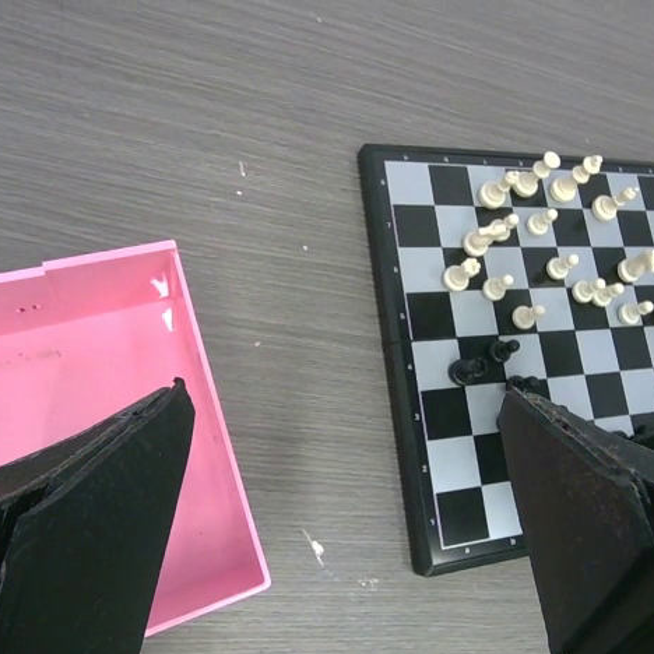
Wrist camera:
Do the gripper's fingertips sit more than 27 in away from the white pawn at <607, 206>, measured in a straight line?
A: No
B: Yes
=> A
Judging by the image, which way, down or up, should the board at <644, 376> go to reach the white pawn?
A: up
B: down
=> A
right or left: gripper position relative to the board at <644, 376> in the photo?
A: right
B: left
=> B
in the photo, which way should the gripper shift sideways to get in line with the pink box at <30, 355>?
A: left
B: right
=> A
